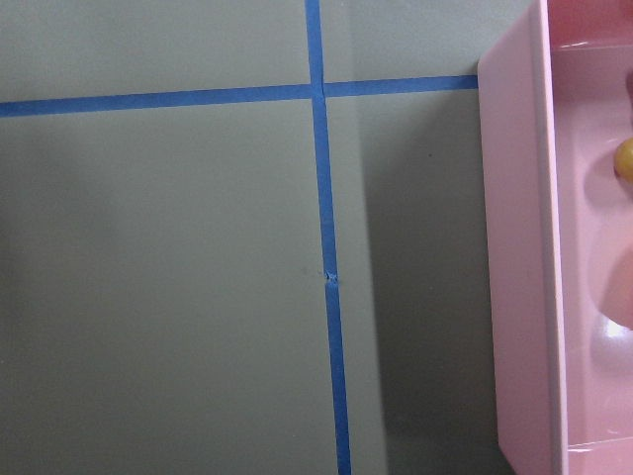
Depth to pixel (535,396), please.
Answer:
About 27.8 cm.
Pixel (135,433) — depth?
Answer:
Looks like 34.4 cm.
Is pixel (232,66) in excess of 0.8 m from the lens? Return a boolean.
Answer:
false
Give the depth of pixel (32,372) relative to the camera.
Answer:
Roughly 33.6 cm from the viewpoint.
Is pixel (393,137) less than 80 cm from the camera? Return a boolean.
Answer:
true
